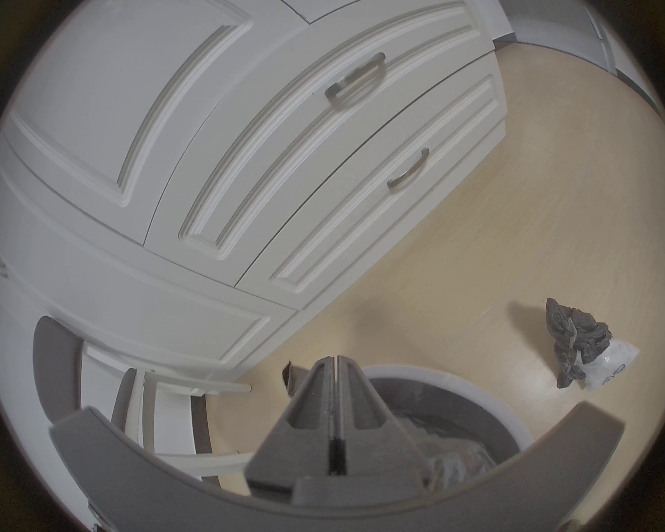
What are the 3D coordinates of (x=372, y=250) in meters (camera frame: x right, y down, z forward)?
(0.096, -0.036, 0.421)

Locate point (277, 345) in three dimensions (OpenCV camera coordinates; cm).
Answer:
(-18.2, 26.1, 54.8)

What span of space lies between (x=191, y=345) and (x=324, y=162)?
1.796ft

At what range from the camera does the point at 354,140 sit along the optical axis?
0.773 ft

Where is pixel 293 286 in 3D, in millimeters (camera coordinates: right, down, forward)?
(-86, 46, 392)

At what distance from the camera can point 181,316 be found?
0.320 m

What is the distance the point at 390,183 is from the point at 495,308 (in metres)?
0.303

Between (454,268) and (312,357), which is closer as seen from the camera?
(454,268)

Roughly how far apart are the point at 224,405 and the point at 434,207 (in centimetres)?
113.6

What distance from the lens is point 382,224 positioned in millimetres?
367

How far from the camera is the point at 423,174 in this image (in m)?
0.319

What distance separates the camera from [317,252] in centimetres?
35.4

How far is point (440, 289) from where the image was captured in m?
0.335

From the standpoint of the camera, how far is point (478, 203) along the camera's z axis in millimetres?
340

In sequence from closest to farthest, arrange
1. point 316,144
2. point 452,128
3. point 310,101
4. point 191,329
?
point 310,101
point 316,144
point 452,128
point 191,329

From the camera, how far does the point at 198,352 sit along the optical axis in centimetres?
41.9

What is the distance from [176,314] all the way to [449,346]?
22.29 inches

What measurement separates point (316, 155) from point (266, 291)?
28.0 cm

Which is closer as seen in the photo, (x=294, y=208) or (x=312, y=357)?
(x=294, y=208)

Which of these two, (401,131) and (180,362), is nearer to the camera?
(401,131)

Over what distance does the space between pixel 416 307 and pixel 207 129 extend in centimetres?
46.1

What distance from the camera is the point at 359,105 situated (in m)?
0.201

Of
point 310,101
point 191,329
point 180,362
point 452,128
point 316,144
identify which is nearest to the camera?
point 310,101
